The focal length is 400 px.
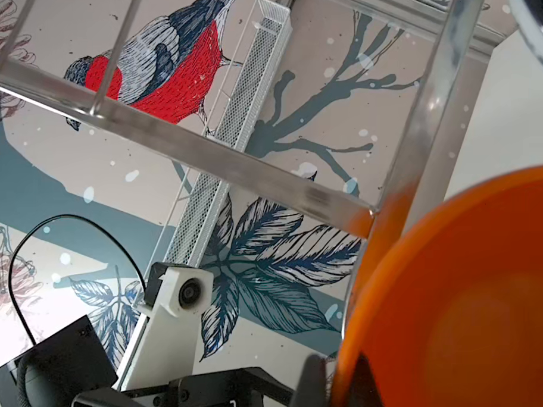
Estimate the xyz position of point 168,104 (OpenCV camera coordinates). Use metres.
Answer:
(-0.169, -0.161, 0.704)

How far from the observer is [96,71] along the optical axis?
721 millimetres

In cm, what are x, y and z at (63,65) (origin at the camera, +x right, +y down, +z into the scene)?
(-35.0, -22.6, 73.0)

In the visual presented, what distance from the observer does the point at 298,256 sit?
68.2 cm

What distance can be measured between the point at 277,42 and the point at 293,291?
1.231 ft

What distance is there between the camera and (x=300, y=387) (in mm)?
87

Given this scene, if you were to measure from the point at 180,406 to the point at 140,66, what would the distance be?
1.802 ft

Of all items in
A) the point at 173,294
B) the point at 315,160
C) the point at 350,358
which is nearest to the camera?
the point at 350,358

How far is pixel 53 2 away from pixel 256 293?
585 millimetres

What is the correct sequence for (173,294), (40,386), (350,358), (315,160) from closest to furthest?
(350,358), (173,294), (40,386), (315,160)

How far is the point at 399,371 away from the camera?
0.379 feet

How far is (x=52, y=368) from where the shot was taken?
35.6 centimetres

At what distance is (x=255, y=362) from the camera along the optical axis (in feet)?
2.302

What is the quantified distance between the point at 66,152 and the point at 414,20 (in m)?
0.622

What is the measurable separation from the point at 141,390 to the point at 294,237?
385 millimetres

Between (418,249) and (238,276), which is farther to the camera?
(238,276)

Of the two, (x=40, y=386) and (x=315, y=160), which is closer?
(x=40, y=386)

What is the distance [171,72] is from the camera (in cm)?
70.1

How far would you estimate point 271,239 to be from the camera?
2.259 feet

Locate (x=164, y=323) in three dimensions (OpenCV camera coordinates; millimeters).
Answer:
(-77, 82, 336)

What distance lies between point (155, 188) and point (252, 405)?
17.83 inches

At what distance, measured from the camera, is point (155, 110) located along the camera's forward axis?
27.85 inches

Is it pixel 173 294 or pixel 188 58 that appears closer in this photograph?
pixel 173 294
